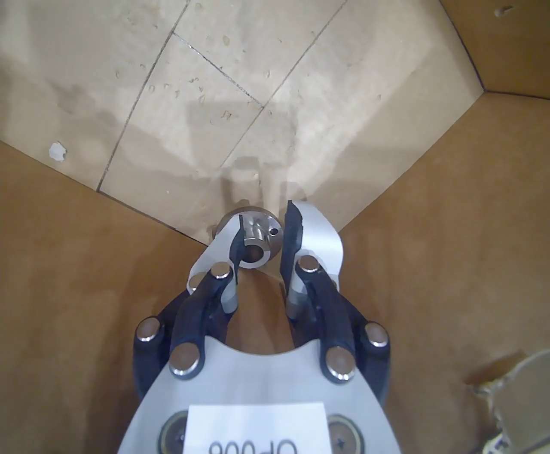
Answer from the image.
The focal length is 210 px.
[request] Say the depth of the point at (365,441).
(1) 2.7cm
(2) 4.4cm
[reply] (2) 4.4cm
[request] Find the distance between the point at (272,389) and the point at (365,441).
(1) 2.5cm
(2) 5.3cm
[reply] (1) 2.5cm
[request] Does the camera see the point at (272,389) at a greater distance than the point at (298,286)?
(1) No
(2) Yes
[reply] (1) No
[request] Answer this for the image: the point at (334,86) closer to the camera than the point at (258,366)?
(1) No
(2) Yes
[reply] (1) No
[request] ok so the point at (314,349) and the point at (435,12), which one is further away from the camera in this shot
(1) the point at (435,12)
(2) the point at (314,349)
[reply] (1) the point at (435,12)
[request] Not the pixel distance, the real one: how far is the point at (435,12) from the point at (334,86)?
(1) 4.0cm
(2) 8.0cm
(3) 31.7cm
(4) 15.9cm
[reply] (2) 8.0cm
